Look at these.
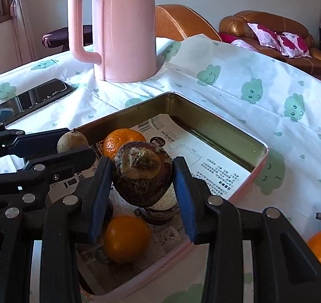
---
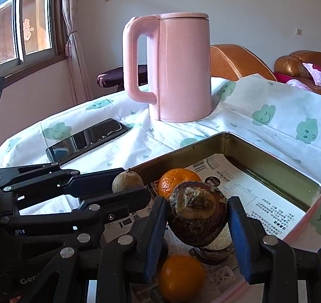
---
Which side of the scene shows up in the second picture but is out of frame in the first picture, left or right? left
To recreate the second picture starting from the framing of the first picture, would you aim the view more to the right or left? left
